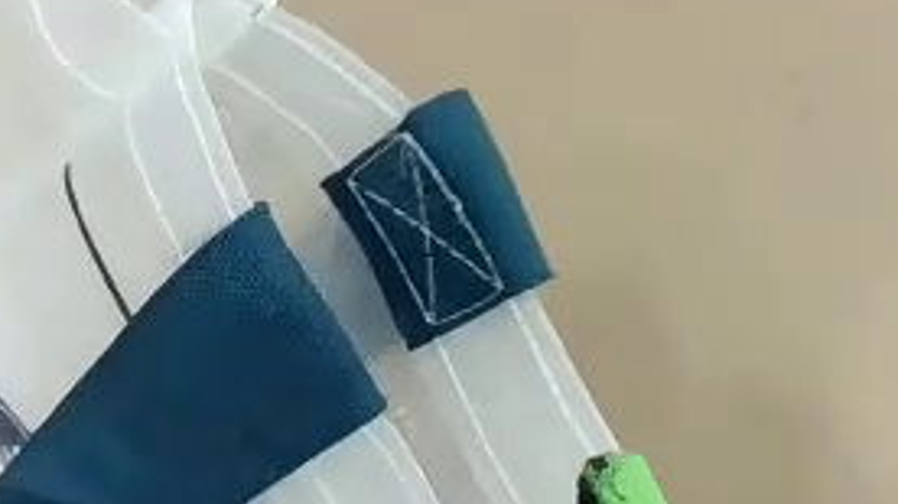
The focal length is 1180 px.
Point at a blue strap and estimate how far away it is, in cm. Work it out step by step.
Pixel: (431, 203)
Edge pixels: (393, 134), (484, 310)
Size in pixels = sqrt((484 - 393)^2 + (310 - 134)^2) = 198 px
Actual size: about 3.6 cm
Distance = focal length * actual size / size in pixels = 1180 * 3.6 / 198 = 21.5 cm
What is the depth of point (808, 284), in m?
0.577
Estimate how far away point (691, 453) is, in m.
0.523
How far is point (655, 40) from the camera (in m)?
0.569
